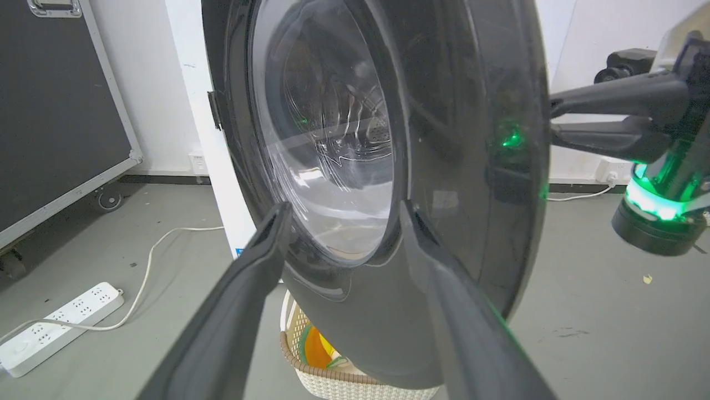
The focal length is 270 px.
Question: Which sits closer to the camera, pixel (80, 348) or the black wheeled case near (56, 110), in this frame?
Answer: Pixel (80, 348) is closest.

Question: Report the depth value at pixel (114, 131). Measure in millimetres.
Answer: Roughly 1003 millimetres from the viewpoint.

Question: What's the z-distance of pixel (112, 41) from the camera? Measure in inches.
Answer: 36.9 inches.

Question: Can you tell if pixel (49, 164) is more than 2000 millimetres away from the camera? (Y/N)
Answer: N

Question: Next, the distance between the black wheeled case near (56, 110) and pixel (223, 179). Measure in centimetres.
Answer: Close to 73.7 centimetres.

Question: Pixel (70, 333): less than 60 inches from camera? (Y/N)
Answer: Y

